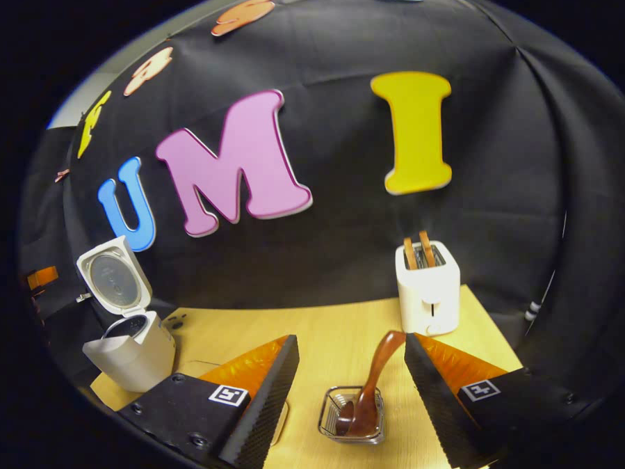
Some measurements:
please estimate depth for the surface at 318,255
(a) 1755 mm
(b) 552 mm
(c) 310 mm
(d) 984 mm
(b)
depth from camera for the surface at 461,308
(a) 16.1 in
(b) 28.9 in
(a)
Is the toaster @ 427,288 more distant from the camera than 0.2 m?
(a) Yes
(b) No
(a)
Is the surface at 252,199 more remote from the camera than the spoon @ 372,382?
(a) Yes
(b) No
(a)
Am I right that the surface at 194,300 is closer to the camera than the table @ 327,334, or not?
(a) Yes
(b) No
(b)
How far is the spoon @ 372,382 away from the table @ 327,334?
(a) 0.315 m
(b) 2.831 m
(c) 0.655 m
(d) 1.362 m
(a)
